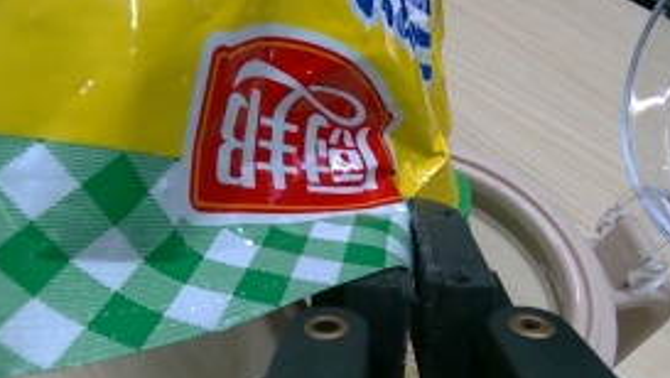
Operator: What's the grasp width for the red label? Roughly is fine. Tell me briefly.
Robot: Around 0.03 metres across.
